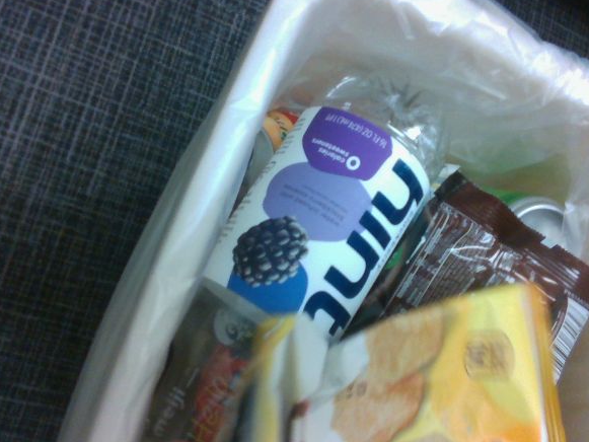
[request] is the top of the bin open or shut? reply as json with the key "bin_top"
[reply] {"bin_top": "open"}
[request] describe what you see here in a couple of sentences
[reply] it's a look down into a bin lined with a whitish plastic bag, sitting on a dark woven-looking surface. inside are a white and purple hint can with a blackberry on it, a dark brown wrapper, a yellow snack package and a meiji package, plus what look like other cans.
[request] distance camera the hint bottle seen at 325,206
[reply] approximately 245 millimeters
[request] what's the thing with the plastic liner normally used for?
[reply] holding trash
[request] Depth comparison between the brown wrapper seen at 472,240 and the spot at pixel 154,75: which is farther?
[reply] the spot at pixel 154,75
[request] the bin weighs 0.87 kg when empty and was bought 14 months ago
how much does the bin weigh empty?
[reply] 0.87 kg
